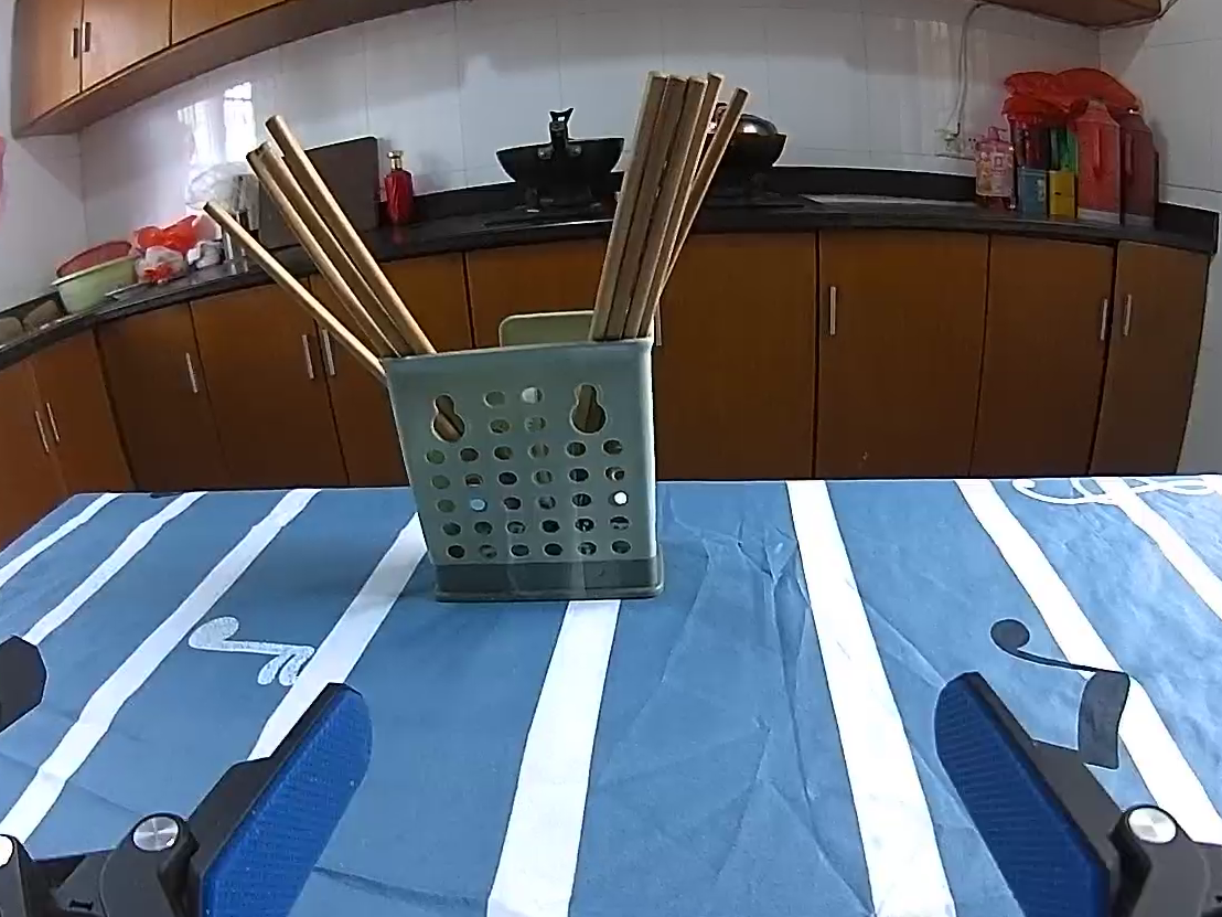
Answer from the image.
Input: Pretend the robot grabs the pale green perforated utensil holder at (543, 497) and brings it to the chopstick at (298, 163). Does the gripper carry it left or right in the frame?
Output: left
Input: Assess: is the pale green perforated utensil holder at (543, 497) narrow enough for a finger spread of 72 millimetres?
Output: nope
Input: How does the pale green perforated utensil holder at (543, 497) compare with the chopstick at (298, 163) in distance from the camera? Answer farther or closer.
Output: farther
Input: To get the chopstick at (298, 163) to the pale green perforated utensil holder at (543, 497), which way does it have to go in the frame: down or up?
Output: down
